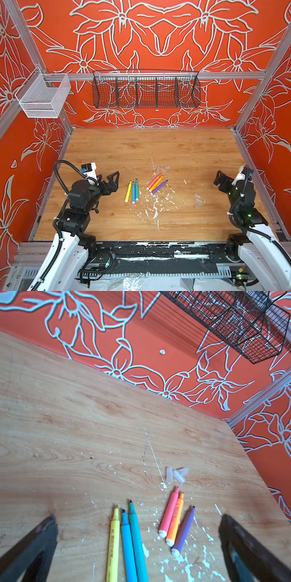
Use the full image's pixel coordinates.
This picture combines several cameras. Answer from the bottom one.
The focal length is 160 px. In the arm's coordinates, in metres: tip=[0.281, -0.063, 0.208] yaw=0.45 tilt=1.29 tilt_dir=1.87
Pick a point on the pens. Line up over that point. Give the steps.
Pens: pixel (128, 545)
Where the gripper would land: (65, 572)
Gap right in the picture ≈ 0.088 m
Gap up in the picture ≈ 0.035 m
Picture right, in the arm's axes = (cos(yaw), sin(yaw)) = (cos(0.45), sin(0.45)) = (0.900, 0.435)
Picture up, in the arm's axes = (-sin(yaw), cos(yaw)) = (-0.435, 0.900)
Move = gap right · picture right + gap up · picture up = 0.088 · (0.900, 0.435) + 0.035 · (-0.435, 0.900) = (0.064, 0.070) m
Goal = tip + move = (0.281, -0.063) + (0.064, 0.070) = (0.345, 0.007) m
Length of the move = √(0.064² + 0.070²) = 0.095 m
Lined up before moving (within 0.02 m)? 0.095 ≥ 0.02, so no
